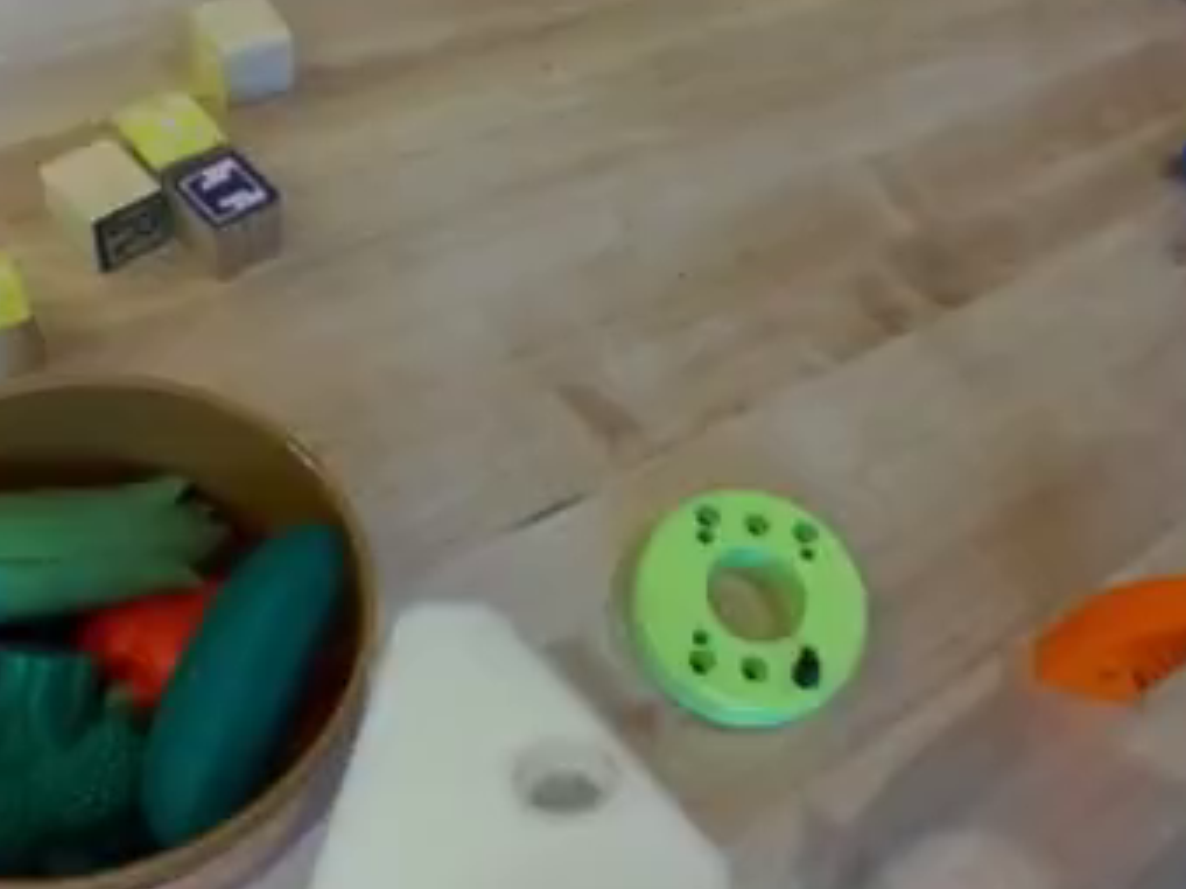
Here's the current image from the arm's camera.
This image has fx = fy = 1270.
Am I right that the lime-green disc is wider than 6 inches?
no
